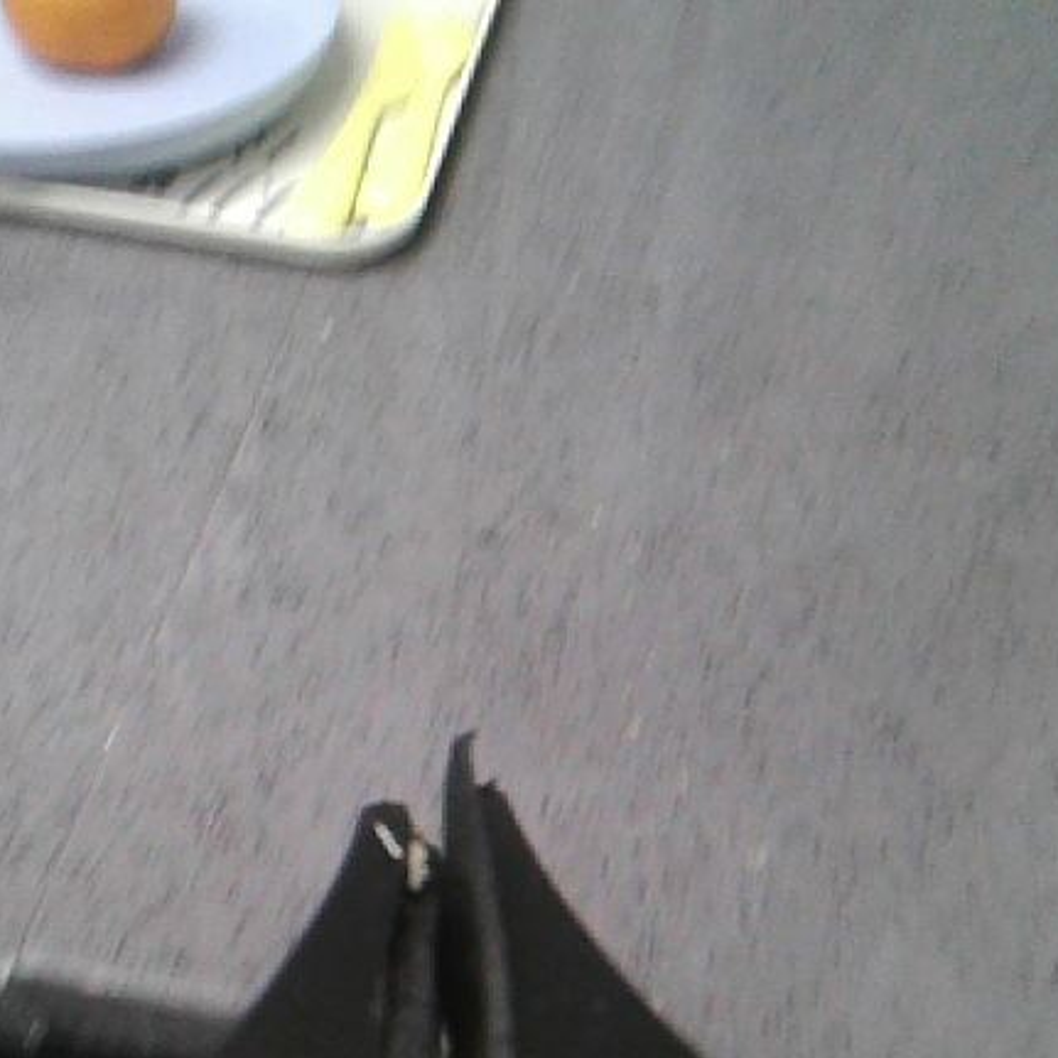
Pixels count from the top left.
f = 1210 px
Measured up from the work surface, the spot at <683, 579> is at 0 mm.
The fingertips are 154 mm off the work surface.
